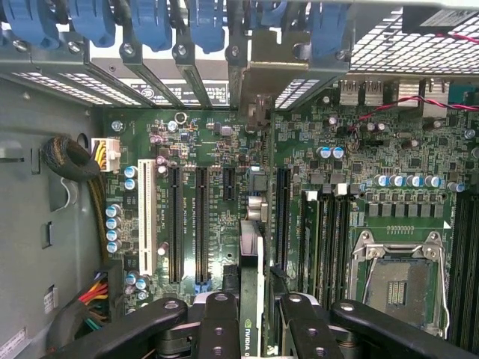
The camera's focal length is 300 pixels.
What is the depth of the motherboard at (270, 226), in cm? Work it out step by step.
True size: about 27.1 cm
Edges: (108, 236), (454, 215)
Apparent size = sqrt((454 - 108)^2 + (236 - 215)^2) = 347 px
Depth = focal length * true size / apparent size = 300 * 27.1 / 347 = 23.4 cm
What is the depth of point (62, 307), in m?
0.18
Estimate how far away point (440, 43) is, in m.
0.14
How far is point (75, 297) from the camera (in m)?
0.19
